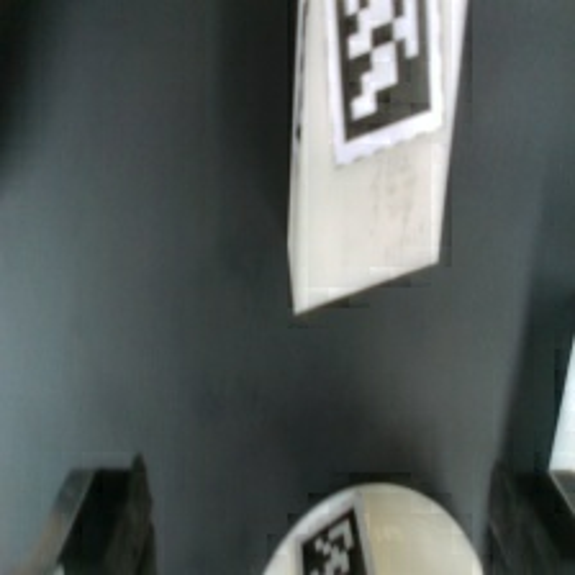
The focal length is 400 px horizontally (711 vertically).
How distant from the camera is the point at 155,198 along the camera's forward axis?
0.128 m

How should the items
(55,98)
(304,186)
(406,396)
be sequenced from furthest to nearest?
(406,396) > (55,98) > (304,186)

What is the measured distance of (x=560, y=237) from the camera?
137 mm

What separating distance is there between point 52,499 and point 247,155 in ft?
0.319

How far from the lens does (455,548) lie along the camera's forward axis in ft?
0.469

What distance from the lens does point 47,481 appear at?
0.141 m

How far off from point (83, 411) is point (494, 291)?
5.57 inches

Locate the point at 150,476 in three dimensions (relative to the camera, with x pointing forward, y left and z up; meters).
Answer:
(0.143, 0.050, -0.038)

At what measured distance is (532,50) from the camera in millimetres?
126

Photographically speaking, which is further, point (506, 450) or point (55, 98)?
point (506, 450)

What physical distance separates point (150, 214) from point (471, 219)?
0.104m

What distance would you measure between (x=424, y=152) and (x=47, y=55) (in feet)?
0.351

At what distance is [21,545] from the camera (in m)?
0.145

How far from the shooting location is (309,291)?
0.325ft

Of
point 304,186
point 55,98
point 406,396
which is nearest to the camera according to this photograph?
point 304,186

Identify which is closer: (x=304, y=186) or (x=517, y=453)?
(x=304, y=186)

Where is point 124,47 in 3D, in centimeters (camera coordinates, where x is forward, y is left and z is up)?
(12.0, 4.9, 3.9)

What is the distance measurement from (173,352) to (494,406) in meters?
0.114

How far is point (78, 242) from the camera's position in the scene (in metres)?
0.128

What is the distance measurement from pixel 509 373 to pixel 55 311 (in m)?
0.155

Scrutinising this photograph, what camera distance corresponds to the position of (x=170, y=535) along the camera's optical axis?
148mm

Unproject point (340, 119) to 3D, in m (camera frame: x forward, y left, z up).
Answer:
(0.092, -0.011, 0.021)

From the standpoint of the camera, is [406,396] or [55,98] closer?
[55,98]
